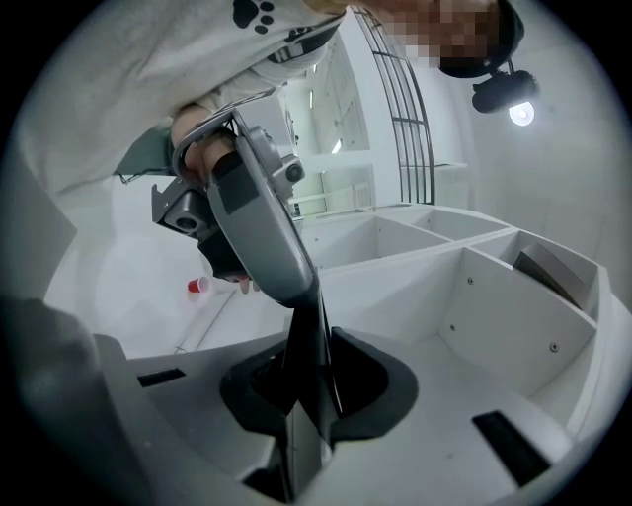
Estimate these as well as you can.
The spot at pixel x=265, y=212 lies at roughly 77 mm from the camera.
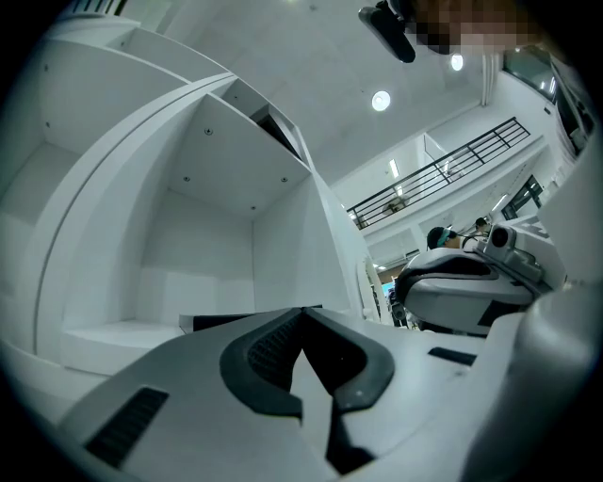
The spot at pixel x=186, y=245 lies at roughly 262 mm from the camera.
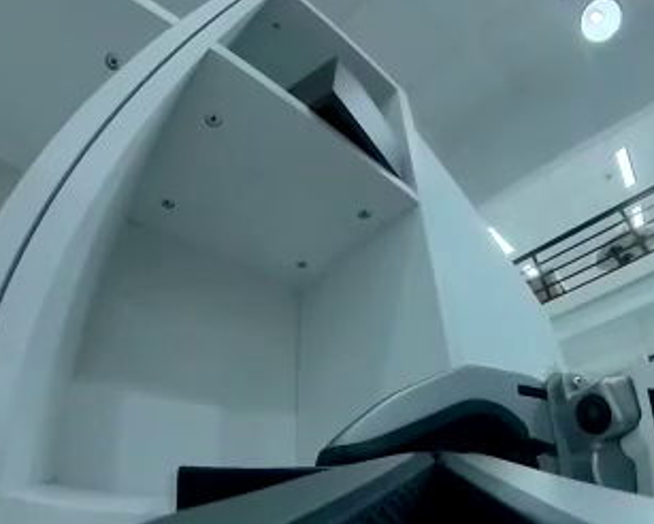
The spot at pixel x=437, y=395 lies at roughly 130 mm from the camera.
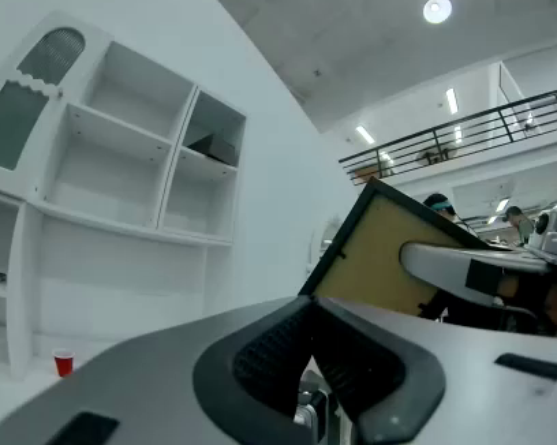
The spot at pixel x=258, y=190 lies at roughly 1396 mm from the camera.
